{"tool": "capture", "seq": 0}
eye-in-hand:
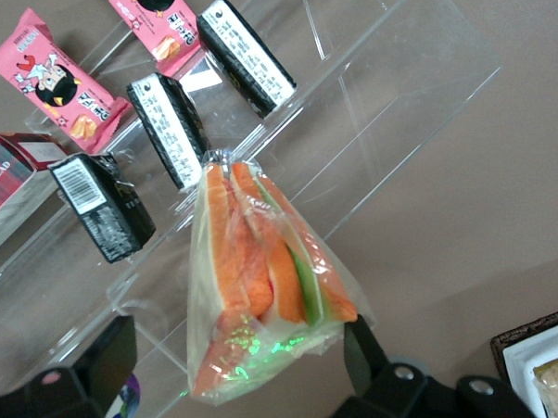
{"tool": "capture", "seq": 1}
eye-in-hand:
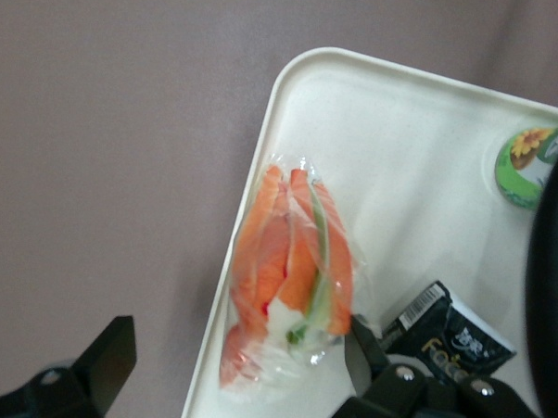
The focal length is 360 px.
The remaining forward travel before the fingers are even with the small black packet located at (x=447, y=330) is four centimetres.
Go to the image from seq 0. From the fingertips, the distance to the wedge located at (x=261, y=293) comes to three centimetres.
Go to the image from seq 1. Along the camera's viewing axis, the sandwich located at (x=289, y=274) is fourteen centimetres out.
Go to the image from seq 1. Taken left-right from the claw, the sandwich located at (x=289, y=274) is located two centimetres right.
